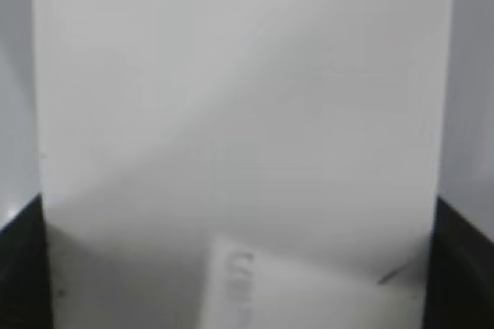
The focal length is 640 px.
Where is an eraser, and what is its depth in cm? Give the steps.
Location: (239, 91)
Edges: (39, 154), (439, 154)
Size in pixels = 439 − 39 = 400 px
Real size ≈ 5.9 cm
Distance from the camera = focal length × real size ÷ size in pixels = 640 × 5.9 ÷ 400 = 9.4 cm
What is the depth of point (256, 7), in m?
0.090
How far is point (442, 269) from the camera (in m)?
0.094
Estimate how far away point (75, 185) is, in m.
0.097
